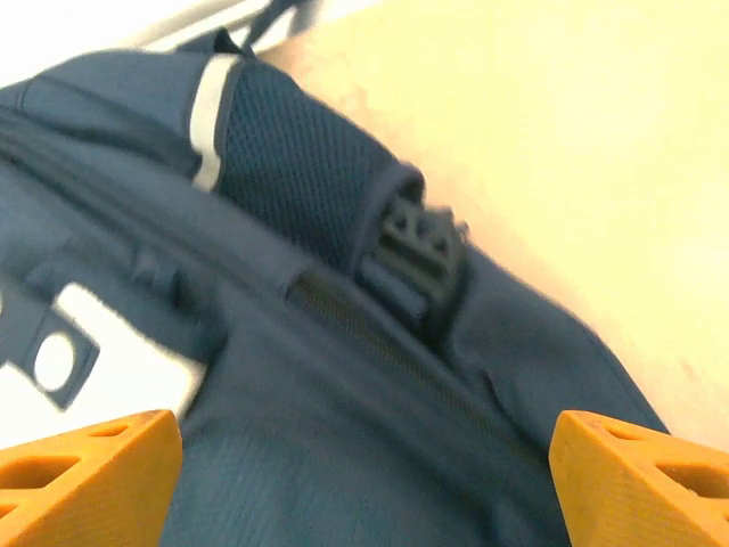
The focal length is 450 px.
**If I'm looking through this camera, how far away is the spot at pixel (467, 408)? Answer in centimeters.**
~14.1 cm

**The spot at pixel (652, 434) is how far from the camera? Answer in centimeters.**
~7.9 cm

**Is the spot at pixel (83, 98) nearer the camera than the spot at pixel (312, 291) is?**
no

**Which of the two, the spot at pixel (359, 381) or the spot at pixel (228, 117), is further from the camera?**
the spot at pixel (228, 117)

**Distance of the spot at pixel (226, 341) from the lens? Answer in centimeters.**
~14.5 cm

**In three-dimensional space, how far apart are the spot at pixel (467, 408) and the spot at pixel (359, 381)? Answer in centimeters.**
~3.5 cm

